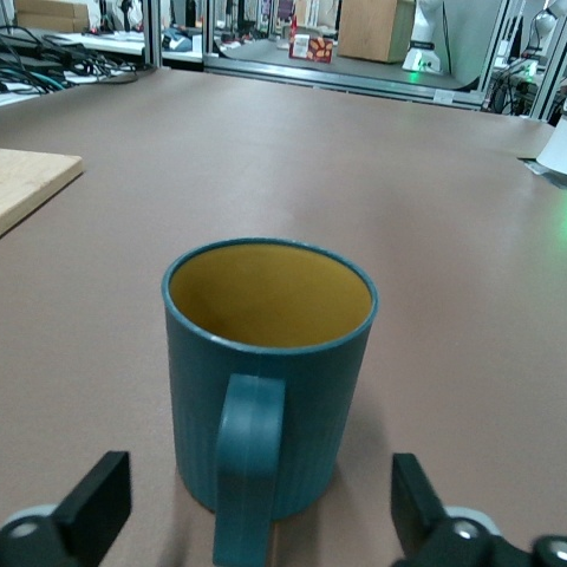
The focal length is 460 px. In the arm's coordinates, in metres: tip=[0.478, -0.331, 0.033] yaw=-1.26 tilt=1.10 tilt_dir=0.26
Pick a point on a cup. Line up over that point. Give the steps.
Cup: pixel (311, 378)
Going straight down, the gripper lands at: (261, 461)
Error right in the picture ≈ 0.013 m
Error up in the picture ≈ 0.005 m
Picture right, in the arm's axes = (cos(yaw), sin(yaw)) = (cos(-1.26), sin(-1.26)) = (0.306, -0.952)
Picture up, in the arm's axes = (-sin(yaw), cos(yaw)) = (0.952, 0.306)
Move = error right * picture right + error up * picture up = 0.013 * (0.306, -0.952) + 0.005 * (0.952, 0.306) = (0.009, -0.011) m
Goal = tip + move = (0.478, -0.331) + (0.009, -0.011) = (0.487, -0.342) m
Distance to move = sqrt(0.009^2 + (-0.011)^2) = 0.014 m
Lined up before the move (within 0.02 m)? 0.014 < 0.02, so yes
